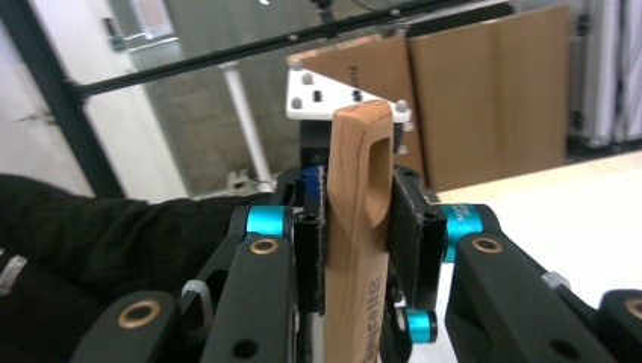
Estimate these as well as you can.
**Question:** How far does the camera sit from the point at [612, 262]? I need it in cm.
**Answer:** 35.5

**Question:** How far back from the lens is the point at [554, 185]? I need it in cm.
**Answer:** 53.0

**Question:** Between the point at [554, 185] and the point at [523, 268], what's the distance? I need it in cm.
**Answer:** 58.0

